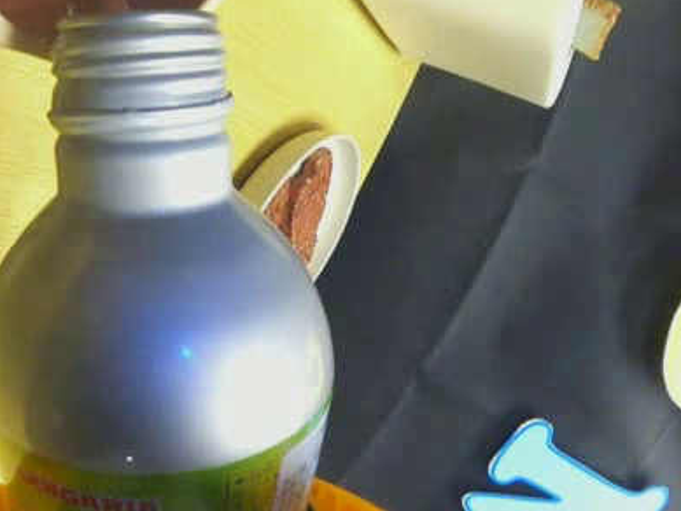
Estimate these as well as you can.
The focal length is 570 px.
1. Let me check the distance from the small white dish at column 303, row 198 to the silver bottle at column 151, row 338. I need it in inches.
16.4
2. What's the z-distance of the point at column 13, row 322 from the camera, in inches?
2.9
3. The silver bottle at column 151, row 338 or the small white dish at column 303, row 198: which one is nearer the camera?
silver bottle
